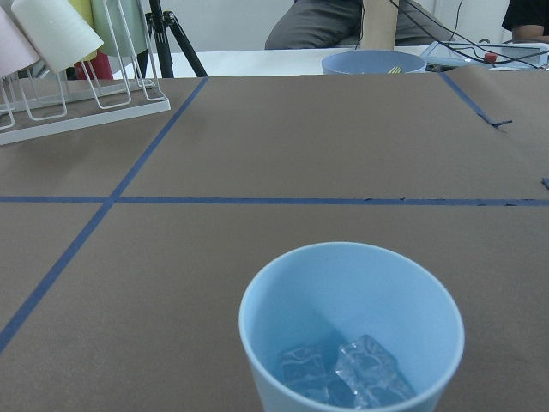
| the spot at [256, 320] depth (from camera) | 6 in. |
| the spot at [317, 37] depth (from camera) | 54 in. |
| the spot at [326, 63] depth (from camera) | 31 in. |
| the spot at [66, 122] depth (from camera) | 20 in. |
| the spot at [219, 215] depth (from camera) | 14 in. |
| the spot at [87, 390] depth (from camera) | 8 in. |
| the spot at [75, 205] distance to camera | 14 in. |
